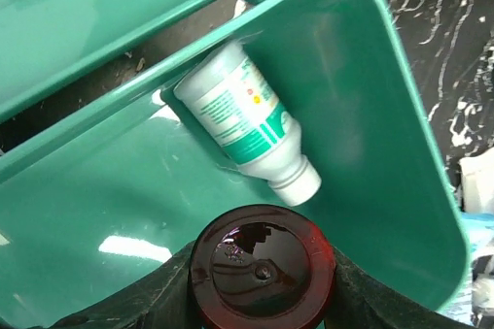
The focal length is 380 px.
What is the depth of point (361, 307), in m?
0.086
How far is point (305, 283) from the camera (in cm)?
10.9
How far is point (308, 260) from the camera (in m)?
0.113
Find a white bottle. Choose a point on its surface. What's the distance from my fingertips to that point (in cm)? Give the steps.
Where the fingertips would meet: pixel (263, 253), depth ≈ 14.9 cm
White bottle: pixel (227, 92), depth ≈ 19.5 cm
Ahead = object depth − fingertip depth = 19.5 − 14.9 = 4.6 cm
Right of the fingertips ≈ -1.9 cm
Down from the fingertips ≈ -7.6 cm
Straight-line distance = √(ahead² + right² + down²) = √(4.6² + (-1.9)² + (-7.6)²) = 9.1 cm
